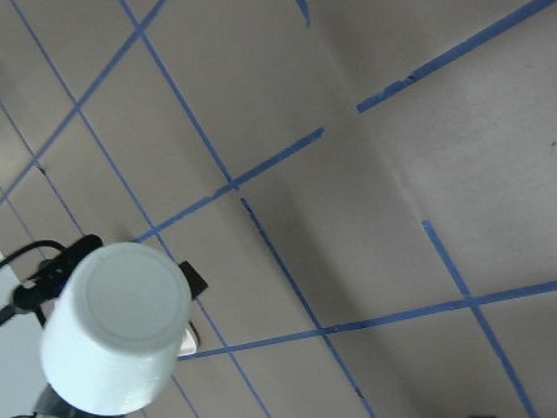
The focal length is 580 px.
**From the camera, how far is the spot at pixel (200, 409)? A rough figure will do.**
~115 cm

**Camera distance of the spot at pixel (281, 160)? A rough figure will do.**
~72 cm

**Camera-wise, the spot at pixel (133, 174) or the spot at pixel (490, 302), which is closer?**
the spot at pixel (490, 302)

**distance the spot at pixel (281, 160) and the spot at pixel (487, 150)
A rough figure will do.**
~25 cm

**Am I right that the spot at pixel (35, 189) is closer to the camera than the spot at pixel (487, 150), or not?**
nope

